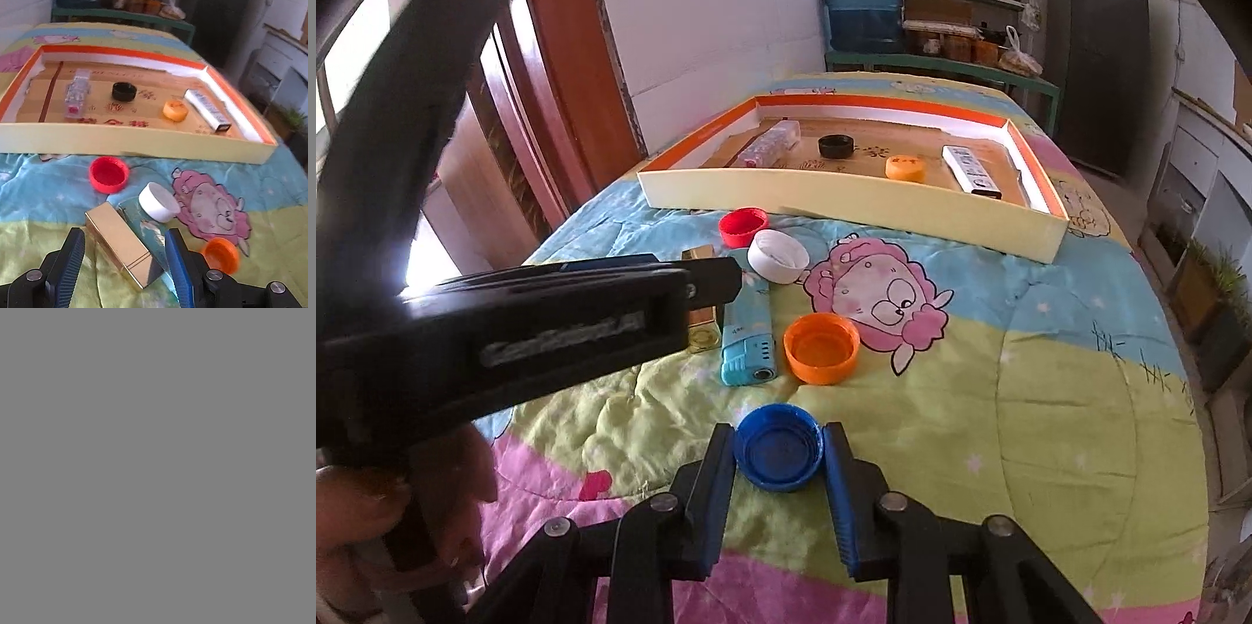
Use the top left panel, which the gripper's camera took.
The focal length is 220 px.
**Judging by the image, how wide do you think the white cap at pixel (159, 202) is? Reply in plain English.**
About 29 mm, judging by the image.

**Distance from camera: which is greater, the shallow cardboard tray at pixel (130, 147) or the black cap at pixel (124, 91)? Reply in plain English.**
My answer is the black cap.

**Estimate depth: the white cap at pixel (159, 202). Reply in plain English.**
It's about 143 mm away.

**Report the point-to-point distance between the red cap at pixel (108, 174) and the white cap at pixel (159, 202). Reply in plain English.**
approx 52 mm

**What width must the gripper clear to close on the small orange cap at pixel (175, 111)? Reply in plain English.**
That'd be about 30 mm.

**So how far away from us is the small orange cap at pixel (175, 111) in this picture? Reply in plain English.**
Approximately 241 mm.

